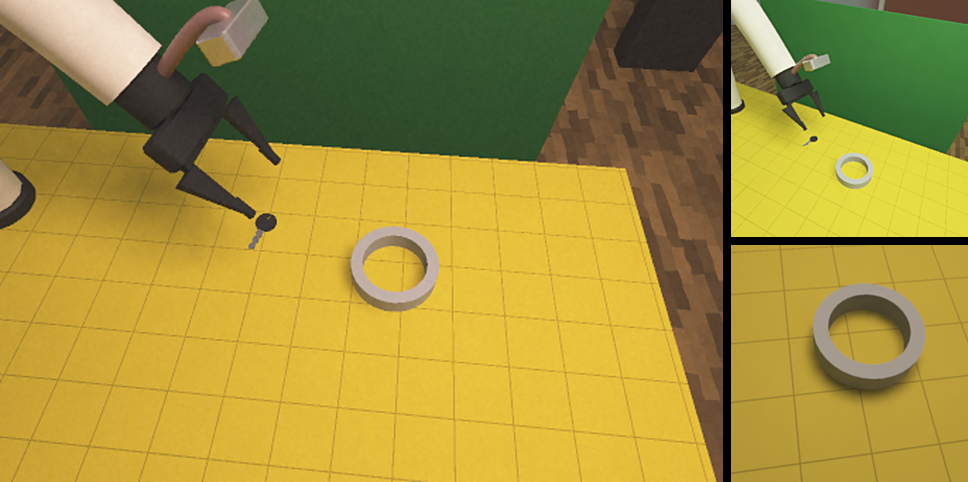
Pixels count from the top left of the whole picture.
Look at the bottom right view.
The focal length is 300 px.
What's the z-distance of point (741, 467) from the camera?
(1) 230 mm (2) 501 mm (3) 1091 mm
1
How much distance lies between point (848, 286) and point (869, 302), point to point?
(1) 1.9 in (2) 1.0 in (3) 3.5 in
2
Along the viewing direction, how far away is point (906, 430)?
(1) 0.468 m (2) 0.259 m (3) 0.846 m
2
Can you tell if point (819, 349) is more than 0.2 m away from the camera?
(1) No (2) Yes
2
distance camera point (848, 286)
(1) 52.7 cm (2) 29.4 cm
2
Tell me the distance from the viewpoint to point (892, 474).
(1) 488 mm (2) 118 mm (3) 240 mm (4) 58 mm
3
